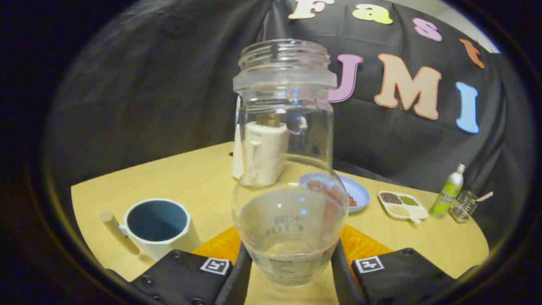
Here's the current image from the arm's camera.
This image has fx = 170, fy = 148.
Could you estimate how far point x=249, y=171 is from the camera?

8 cm.

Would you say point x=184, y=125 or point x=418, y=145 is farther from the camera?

Point x=184, y=125.

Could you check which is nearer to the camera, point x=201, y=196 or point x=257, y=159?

Point x=257, y=159.

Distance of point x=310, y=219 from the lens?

7 cm.

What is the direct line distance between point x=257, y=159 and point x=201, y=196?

36 cm.

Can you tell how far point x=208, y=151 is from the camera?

67 cm.

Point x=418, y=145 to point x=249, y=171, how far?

83 cm.

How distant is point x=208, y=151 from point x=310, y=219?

66 cm.

